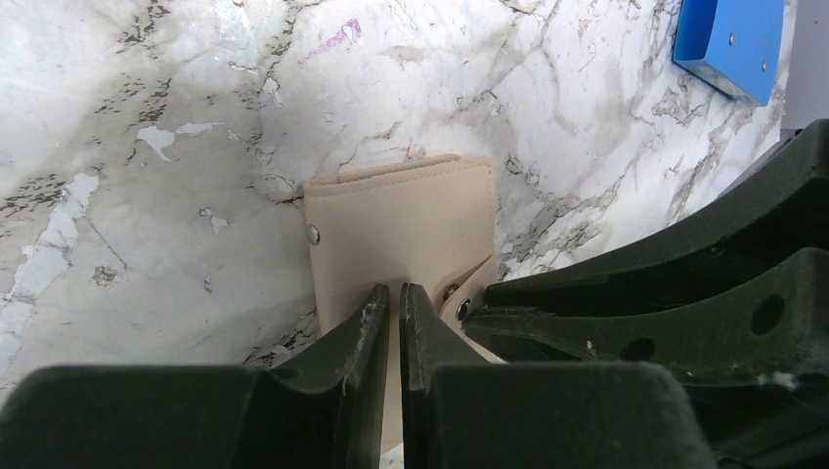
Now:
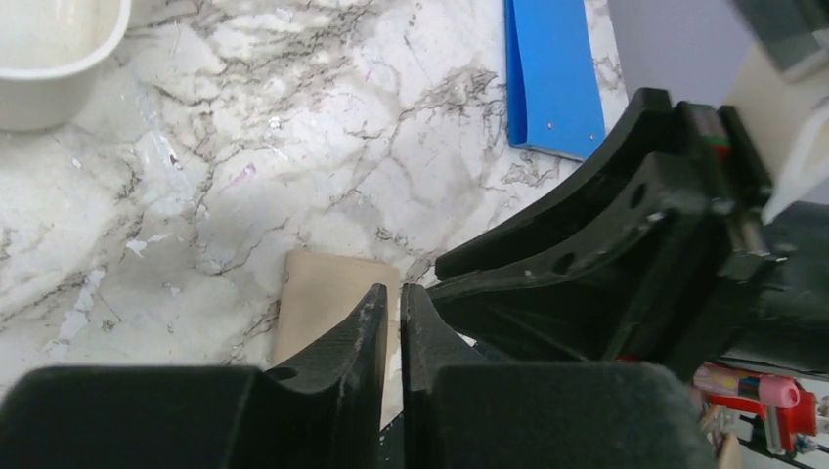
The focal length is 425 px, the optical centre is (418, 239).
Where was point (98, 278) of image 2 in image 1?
[86, 191]
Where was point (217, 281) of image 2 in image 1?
[285, 214]
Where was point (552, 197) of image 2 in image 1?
moved
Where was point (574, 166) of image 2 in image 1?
[724, 106]
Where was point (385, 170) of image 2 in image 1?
[531, 69]
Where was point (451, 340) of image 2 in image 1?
on the gripper
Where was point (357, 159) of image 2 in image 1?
[500, 44]
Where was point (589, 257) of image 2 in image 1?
moved
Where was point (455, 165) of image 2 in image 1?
[609, 78]
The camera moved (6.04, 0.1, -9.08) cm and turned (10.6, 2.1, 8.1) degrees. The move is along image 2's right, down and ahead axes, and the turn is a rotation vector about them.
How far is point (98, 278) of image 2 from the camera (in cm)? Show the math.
Match in image 1: (86, 191)
Lens distortion: small
Corrected for the turn = (86, 191) rotated by (-10.6, -2.1, -8.1) degrees = (60, 320)
Shift in y = 320 - 278 = 42 px
Pixels from centre = 320 - 239 = 81 px
Depth = (focal length * move down - pixels from centre * move ahead) / shift = (425 * 0.1 - 81 * (-9.08)) / 42 = (42.5 - (-735.48)) / 42 = 777.98 / 42 = 18.5 cm
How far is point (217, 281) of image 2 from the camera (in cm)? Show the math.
Match in image 1: (285, 214)
Lens distortion: small
Corrected for the turn = (285, 214) rotated by (-10.6, -2.1, -8.1) degrees = (270, 314)
Shift in x = 270 - 217 = 53 px
Pixels from centre = 270 - 418 = -148 px
Depth = (focal length * move right - pixels from centre * move ahead) / shift = (425 * 6.04 - (-148) * (-9.08)) / 53 = (2567 - 1343.84) / 53 = 1223.16 / 53 = 23.1 cm
